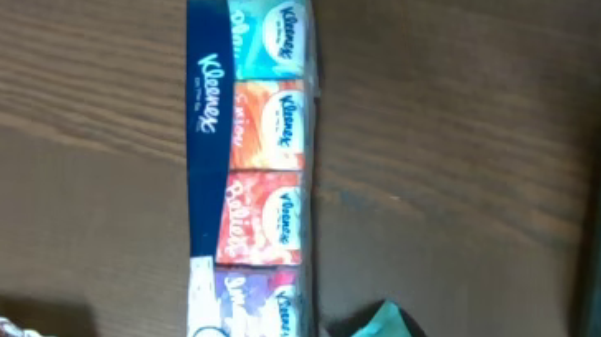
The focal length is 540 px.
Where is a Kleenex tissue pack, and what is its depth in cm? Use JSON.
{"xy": [250, 45], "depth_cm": 31.2}
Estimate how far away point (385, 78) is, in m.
0.365
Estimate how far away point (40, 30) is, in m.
0.382
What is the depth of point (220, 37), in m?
0.313
